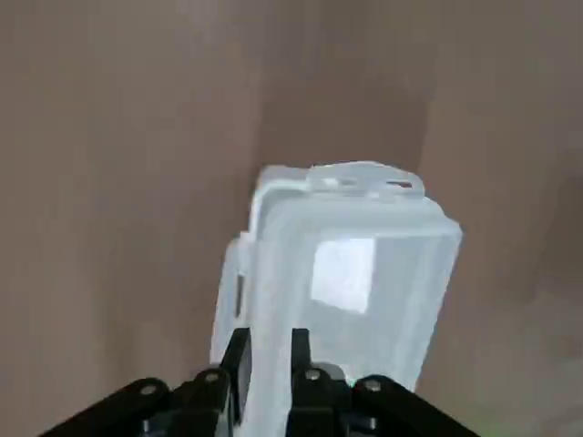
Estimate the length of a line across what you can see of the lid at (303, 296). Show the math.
Actual span ≈ 22.0 cm
Opposite edges: (223, 272), (430, 335)
Span in the image = √((430 - 223)² + (335 - 272)²) = 216 px
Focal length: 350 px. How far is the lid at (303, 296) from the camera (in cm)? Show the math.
Distance = focal length · actual span / span in the image = 350 · 22.0 / 216 = 35.6 cm
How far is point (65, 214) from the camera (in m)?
0.34
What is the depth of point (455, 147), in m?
0.37
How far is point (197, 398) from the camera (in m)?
0.10
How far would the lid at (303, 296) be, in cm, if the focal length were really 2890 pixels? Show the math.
Distance = focal length · actual span / span in the image = 2890 · 22.0 / 216 = 294.4 cm
